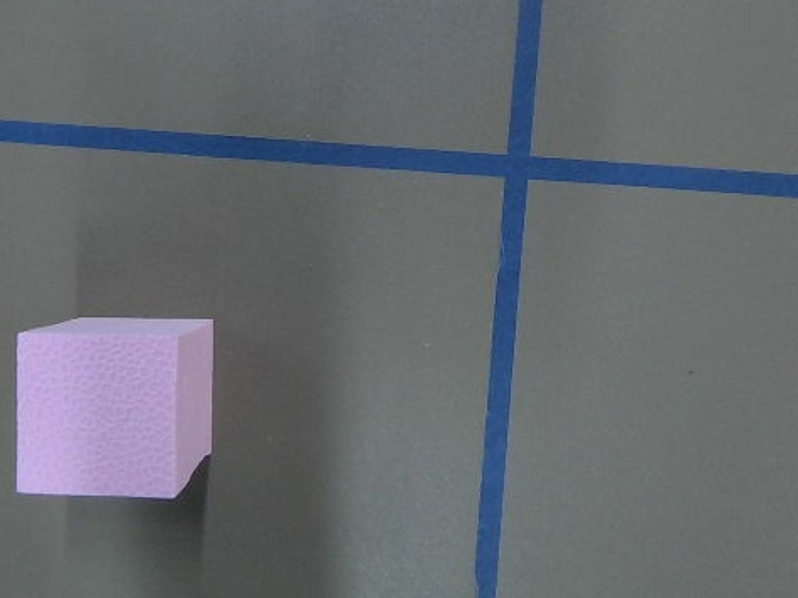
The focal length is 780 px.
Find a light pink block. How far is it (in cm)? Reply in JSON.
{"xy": [113, 410], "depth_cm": 28.5}
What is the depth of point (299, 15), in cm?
34.8
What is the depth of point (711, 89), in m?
0.339
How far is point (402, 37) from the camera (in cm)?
34.6
